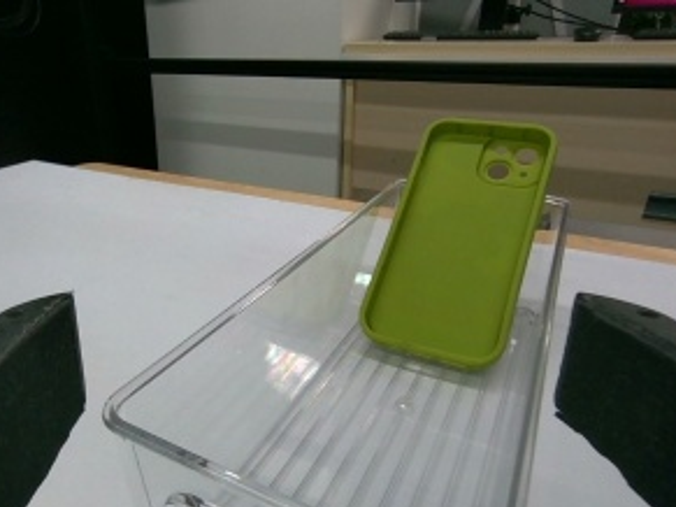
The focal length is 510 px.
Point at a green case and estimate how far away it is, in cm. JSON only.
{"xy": [440, 303], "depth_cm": 27.1}
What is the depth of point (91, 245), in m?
0.42
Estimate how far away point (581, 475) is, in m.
0.20
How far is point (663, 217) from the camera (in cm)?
122.2
